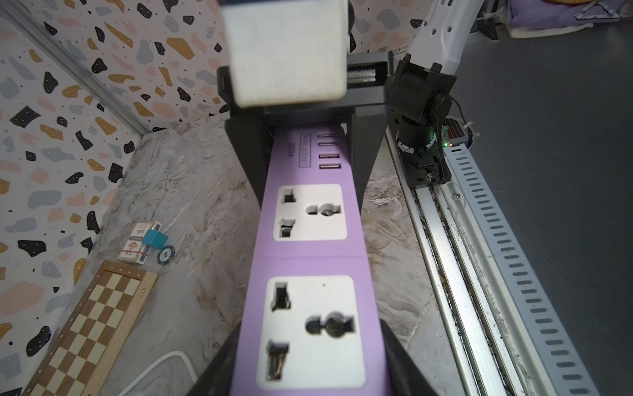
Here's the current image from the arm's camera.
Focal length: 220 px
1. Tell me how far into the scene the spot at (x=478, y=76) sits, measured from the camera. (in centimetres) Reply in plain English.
About 49.8cm from the camera.
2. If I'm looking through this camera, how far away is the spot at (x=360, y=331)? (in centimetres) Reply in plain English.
Close to 7.0cm.
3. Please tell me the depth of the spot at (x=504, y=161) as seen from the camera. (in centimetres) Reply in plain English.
Around 39.0cm.
